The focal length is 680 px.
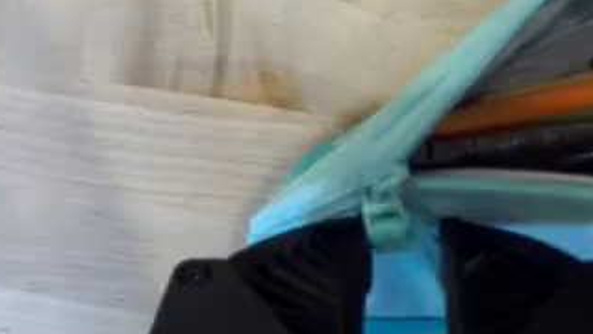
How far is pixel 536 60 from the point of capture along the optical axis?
0.238m

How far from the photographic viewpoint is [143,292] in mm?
291

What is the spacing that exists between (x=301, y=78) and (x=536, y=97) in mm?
95

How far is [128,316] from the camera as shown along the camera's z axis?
292 mm

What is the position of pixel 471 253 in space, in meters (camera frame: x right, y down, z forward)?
(0.042, 0.021, 0.160)

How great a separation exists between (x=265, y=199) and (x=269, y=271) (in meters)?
0.115

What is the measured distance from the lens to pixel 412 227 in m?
0.191

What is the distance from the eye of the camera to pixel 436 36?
268 millimetres

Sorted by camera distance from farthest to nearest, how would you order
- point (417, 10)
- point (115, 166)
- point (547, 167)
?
point (115, 166) > point (417, 10) > point (547, 167)

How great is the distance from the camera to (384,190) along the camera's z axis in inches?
7.38

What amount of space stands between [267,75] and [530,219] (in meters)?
0.134

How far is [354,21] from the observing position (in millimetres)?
275

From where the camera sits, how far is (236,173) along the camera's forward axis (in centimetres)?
28.4

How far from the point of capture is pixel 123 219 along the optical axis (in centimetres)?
29.3

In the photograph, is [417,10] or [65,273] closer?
[417,10]

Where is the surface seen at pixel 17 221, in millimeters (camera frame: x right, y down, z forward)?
(-114, 23, 302)

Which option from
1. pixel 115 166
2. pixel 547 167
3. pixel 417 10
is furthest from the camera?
pixel 115 166

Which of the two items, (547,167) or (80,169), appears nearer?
(547,167)

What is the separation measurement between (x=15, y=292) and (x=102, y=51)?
106 millimetres

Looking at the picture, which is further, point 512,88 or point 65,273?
point 65,273

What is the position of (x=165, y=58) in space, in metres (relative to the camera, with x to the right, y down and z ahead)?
(-0.053, -0.045, 0.291)

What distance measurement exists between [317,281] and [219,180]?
129 mm
